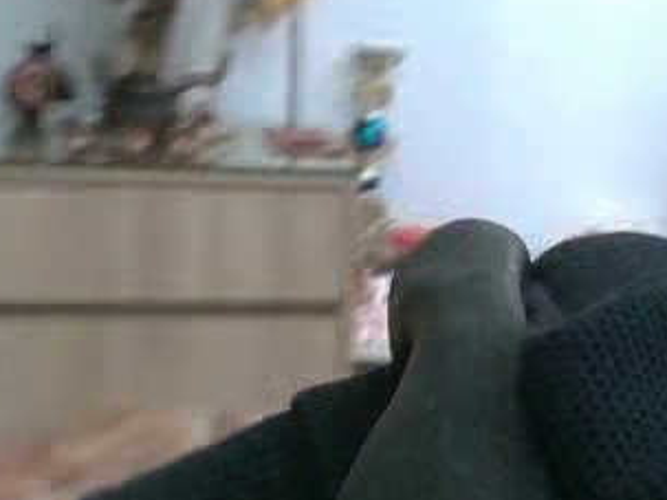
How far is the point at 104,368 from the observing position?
41.77 inches

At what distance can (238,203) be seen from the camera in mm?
1037

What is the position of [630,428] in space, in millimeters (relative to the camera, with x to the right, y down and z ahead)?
(20, 12, 58)

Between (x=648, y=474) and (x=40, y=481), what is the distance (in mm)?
645

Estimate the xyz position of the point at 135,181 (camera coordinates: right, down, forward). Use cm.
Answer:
(-21.4, -7.6, 101.9)

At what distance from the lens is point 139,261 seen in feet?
3.407

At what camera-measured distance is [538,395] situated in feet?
0.209

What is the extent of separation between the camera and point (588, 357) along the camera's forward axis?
62 mm

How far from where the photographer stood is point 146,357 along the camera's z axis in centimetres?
106.4

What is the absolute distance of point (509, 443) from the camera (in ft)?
0.203

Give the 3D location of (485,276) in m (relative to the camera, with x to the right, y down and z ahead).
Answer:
(0.015, 0.003, 0.086)

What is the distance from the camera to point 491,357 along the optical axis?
7.0cm

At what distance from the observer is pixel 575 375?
6.2 cm
